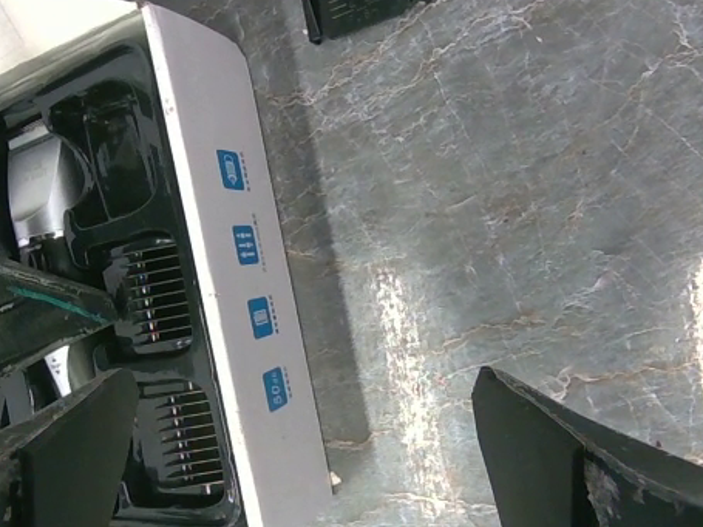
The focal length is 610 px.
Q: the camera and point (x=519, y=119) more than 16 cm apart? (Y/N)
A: Y.
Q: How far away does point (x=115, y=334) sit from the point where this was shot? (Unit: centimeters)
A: 24.7
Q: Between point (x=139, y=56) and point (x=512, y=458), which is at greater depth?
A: point (x=139, y=56)
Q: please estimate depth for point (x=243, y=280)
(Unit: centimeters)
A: 22.8
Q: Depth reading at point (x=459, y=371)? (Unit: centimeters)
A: 24.0
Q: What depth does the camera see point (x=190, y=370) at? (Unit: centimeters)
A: 22.6
